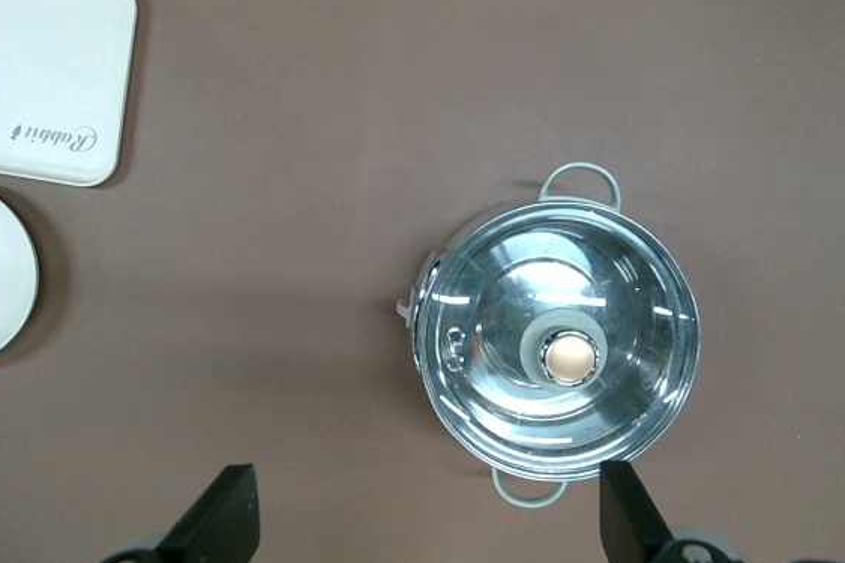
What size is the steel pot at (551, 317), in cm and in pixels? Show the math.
True span ≈ 24.8 cm
Edge pixels: (482, 218), (630, 459)
Span in the image = √((630 - 482)² + (459 - 218)²) = 283 px
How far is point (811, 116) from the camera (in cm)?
61.7
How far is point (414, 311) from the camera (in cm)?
52.3
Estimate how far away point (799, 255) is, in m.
0.63
